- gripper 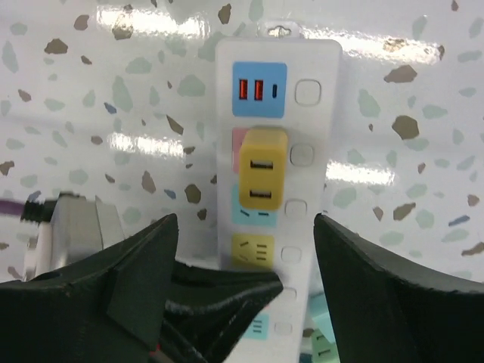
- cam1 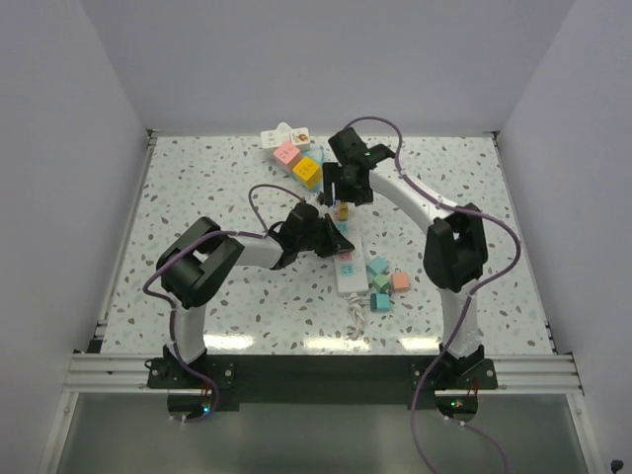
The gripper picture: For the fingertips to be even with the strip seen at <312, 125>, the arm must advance 7.4 cm.
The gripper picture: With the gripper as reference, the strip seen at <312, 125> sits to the right.
